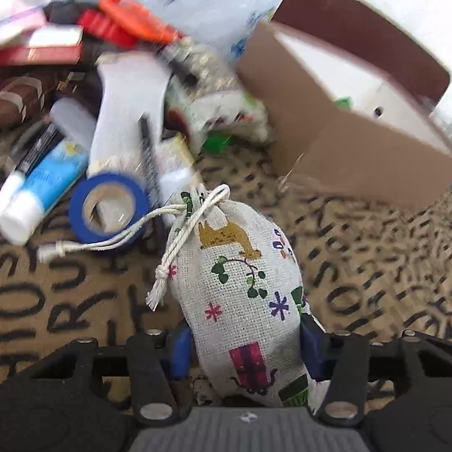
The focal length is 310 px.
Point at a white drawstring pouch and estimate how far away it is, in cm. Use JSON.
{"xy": [232, 273], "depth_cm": 12.5}
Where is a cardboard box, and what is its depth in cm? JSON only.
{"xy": [380, 151], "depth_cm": 31.7}
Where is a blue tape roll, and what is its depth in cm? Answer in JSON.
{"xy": [82, 230], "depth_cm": 18.7}
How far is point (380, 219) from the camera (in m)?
0.390
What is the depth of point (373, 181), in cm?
36.7
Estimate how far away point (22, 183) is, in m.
0.188
